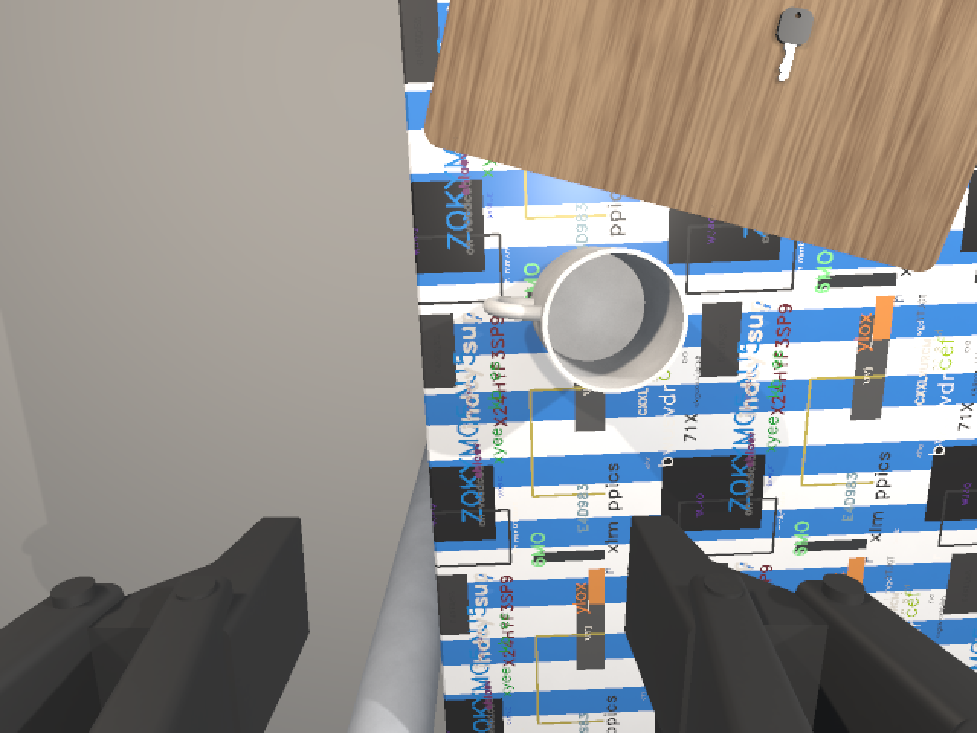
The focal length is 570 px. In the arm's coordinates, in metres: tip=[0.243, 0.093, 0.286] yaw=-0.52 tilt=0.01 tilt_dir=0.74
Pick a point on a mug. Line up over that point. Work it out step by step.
Mug: at (605, 316)
Spot straight below the gripper: (478, 316)
Gap right in the picture ≈ 0.098 m
Gap up in the picture ≈ 0.001 m
Picture right, in the arm's axes = (cos(yaw), sin(yaw)) = (cos(-0.52), sin(-0.52)) = (0.868, -0.497)
Picture up, in the arm's axes = (-sin(yaw), cos(yaw)) = (0.497, 0.868)
Move = gap right * picture right + gap up * picture up = 0.098 * (0.868, -0.497) + 0.001 * (0.497, 0.868) = (0.086, -0.048) m
New position = tip + move = (0.243, 0.093) + (0.086, -0.048) = (0.329, 0.045) m
Distance to move = sqrt(0.086^2 + (-0.048)^2) = 0.098 m
Lined up to begin with (within 0.02 m)? 0.098 >= 0.02, so no
